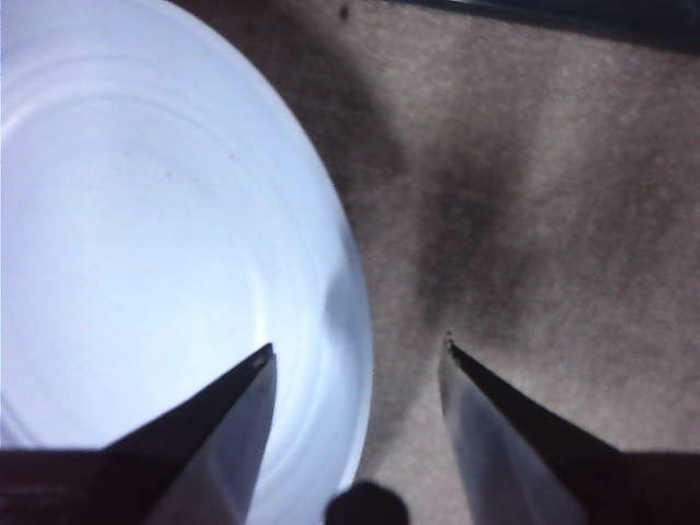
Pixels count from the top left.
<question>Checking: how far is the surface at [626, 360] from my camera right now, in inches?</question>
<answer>5.1 inches</answer>
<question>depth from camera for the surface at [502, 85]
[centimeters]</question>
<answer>12.8 centimeters</answer>
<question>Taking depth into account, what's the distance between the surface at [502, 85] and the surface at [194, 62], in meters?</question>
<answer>0.086 meters</answer>
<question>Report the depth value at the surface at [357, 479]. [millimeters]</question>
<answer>160 millimeters</answer>
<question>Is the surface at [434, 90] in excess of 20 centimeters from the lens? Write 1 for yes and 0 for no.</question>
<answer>0</answer>
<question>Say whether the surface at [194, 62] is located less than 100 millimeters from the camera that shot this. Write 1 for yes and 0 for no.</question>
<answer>0</answer>
